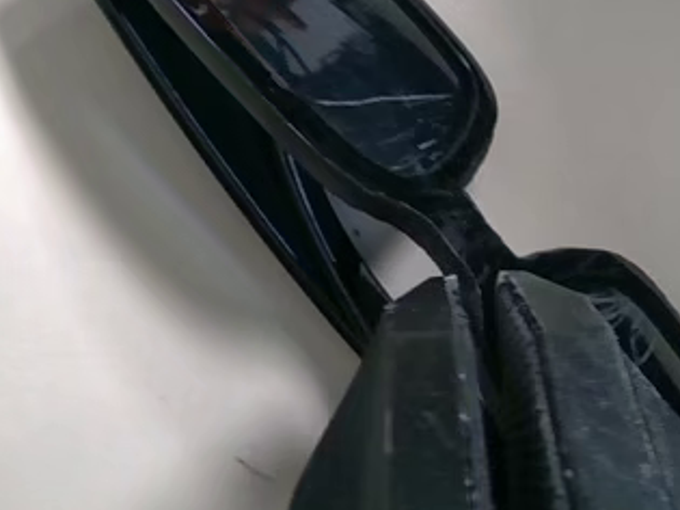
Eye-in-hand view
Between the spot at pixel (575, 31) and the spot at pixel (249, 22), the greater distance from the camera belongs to the spot at pixel (575, 31).
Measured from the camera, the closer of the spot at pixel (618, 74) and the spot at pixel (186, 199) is the spot at pixel (186, 199).
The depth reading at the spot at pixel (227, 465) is 0.105 metres.
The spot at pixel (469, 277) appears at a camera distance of 0.101 metres.
